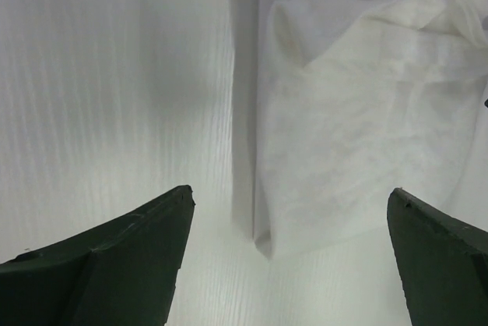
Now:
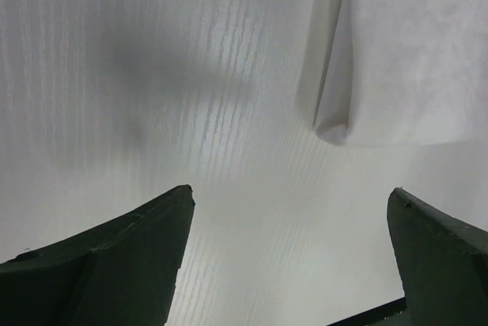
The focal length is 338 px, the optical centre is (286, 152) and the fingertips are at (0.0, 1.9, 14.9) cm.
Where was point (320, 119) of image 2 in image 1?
[257, 233]
